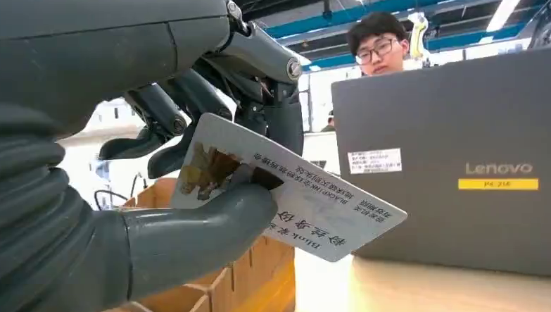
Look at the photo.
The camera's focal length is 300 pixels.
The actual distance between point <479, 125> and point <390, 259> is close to 20.1 cm.
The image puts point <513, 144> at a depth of 30.7 cm.
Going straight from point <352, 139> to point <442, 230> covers 15.5 cm.
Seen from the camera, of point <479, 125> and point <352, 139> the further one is point <352, 139>.
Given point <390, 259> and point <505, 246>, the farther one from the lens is point <390, 259>.
